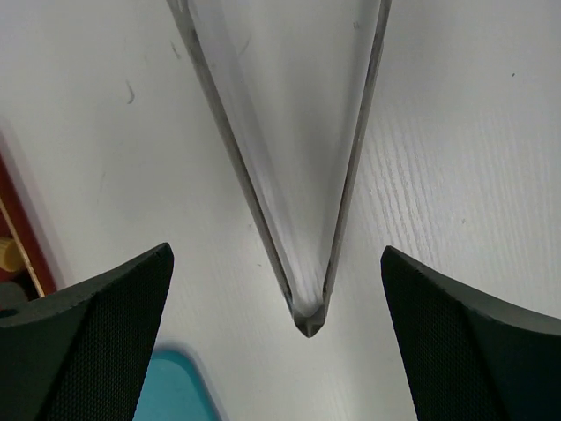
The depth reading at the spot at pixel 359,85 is 21.3 cm.
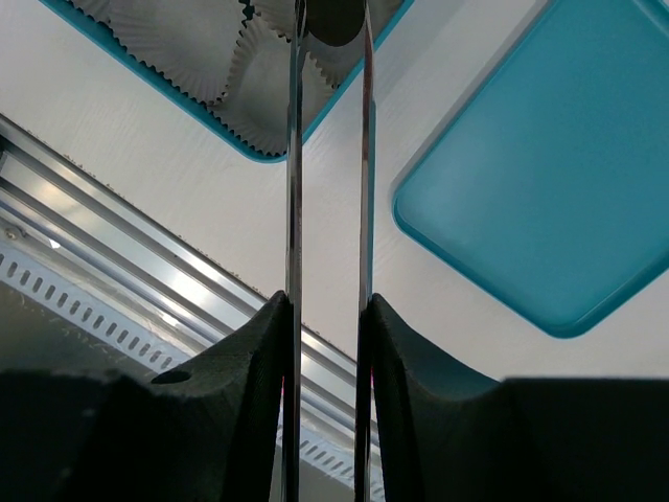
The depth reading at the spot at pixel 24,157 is 28.5 cm.
